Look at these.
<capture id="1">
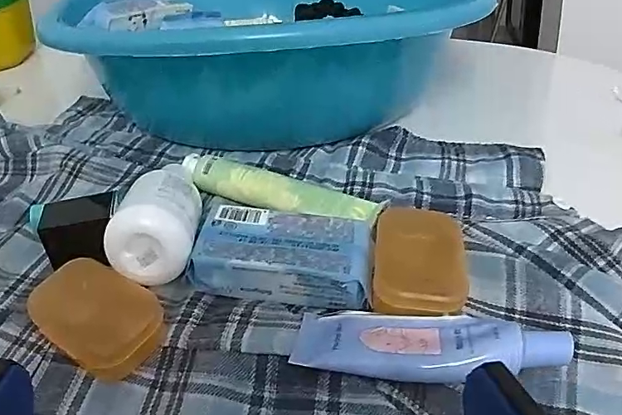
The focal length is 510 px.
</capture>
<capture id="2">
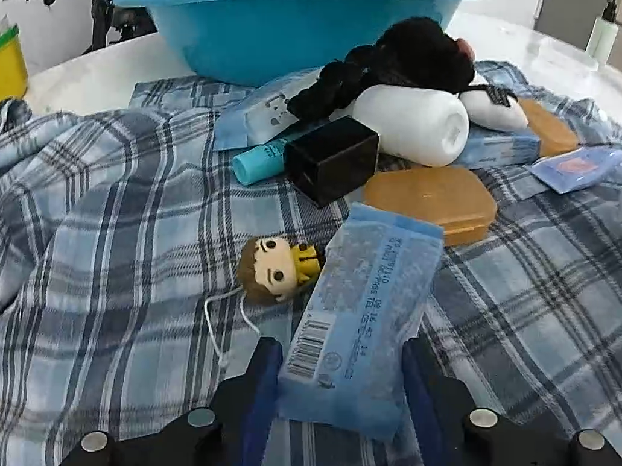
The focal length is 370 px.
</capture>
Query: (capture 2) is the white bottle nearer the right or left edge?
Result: right
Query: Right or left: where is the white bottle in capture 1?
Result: left
